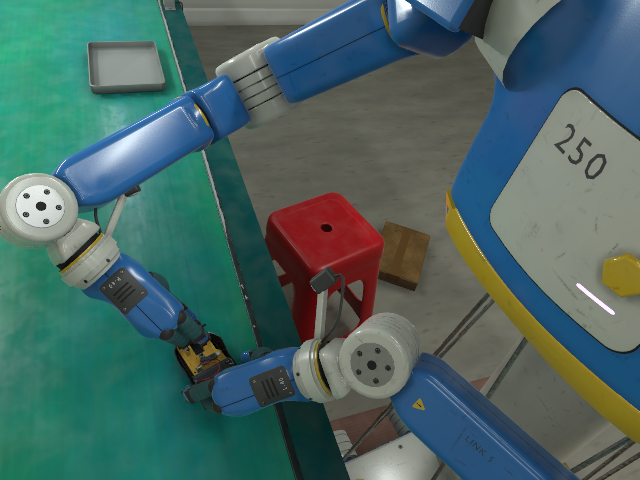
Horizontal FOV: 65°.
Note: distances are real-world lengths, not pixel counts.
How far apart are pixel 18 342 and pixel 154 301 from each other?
0.784ft

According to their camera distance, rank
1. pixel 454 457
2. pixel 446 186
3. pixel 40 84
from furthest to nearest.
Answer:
1. pixel 446 186
2. pixel 40 84
3. pixel 454 457

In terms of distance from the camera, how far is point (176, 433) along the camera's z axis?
57.8cm

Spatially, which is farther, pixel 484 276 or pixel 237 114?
pixel 237 114

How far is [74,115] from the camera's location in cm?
97.6

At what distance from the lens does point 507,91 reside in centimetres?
43.4

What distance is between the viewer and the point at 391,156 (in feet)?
7.633

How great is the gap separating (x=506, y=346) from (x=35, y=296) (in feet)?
4.686

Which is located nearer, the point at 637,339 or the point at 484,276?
the point at 637,339

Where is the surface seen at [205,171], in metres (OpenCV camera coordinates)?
(-0.209, -0.125, 0.911)

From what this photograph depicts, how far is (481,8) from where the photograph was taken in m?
0.385

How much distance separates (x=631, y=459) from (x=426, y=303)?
1.093 m

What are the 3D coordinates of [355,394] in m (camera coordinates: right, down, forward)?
(0.104, 0.453, 1.462)

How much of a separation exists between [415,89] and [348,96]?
425 millimetres

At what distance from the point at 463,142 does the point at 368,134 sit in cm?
48.6

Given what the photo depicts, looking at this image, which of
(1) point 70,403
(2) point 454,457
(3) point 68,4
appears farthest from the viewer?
(3) point 68,4

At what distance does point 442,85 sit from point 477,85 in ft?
0.755

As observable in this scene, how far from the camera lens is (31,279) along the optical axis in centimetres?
69.8

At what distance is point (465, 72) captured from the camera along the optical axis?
3.049 m

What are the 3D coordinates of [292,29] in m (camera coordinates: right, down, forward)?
(-0.174, -1.330, 3.149)

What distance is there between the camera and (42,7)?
127.6 centimetres

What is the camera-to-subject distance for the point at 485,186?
0.456 meters

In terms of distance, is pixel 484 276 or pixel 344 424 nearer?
pixel 484 276
